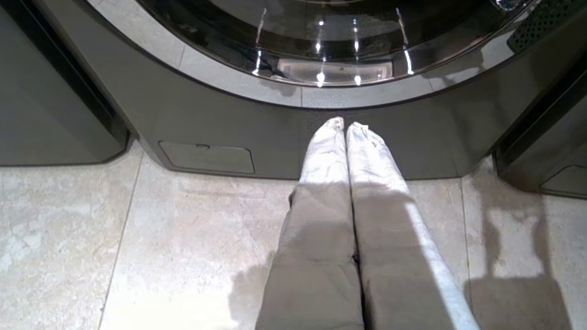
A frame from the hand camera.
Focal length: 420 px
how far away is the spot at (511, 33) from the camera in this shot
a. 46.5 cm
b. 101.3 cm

a

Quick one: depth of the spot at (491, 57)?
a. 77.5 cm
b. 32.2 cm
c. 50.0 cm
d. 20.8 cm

c

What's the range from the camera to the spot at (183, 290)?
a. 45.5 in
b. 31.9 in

b

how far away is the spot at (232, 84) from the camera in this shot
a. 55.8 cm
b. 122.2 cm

a

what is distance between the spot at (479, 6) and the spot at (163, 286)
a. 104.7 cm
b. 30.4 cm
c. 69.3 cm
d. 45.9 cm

c

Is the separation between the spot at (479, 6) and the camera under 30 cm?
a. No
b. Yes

a

